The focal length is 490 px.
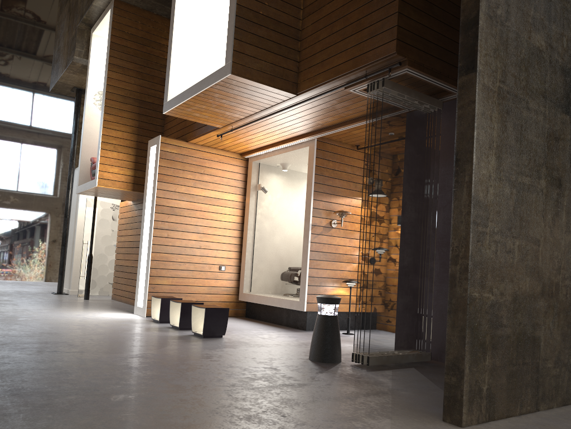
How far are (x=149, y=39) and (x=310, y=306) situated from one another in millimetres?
6059

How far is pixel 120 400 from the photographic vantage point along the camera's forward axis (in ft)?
10.7

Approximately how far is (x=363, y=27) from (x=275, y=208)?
15.7ft

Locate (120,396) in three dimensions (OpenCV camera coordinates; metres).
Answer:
(-1.12, 1.06, 3.34)

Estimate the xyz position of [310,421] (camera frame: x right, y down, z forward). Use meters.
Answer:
(0.15, 1.13, 3.07)

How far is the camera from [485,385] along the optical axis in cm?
329

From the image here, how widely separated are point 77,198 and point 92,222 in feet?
5.50

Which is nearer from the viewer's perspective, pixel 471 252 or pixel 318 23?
pixel 471 252

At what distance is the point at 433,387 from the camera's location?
4268mm

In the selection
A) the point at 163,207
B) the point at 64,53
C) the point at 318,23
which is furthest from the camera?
the point at 64,53

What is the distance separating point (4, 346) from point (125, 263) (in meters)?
6.07

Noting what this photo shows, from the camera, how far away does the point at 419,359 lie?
5.41 m

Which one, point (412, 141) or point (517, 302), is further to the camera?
point (412, 141)

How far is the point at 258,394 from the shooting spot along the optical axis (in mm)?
3643

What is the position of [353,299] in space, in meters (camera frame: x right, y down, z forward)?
(1.12, 1.00, 8.16)

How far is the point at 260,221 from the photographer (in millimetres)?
9349

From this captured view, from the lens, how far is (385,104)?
16.9 feet

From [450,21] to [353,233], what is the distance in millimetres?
3741

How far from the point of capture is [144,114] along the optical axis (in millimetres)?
9472

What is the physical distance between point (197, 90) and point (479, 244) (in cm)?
422

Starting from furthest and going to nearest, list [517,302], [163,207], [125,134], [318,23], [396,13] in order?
1. [125,134]
2. [163,207]
3. [318,23]
4. [396,13]
5. [517,302]

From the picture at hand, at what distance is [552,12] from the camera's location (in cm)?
388

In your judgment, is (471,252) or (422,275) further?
(422,275)
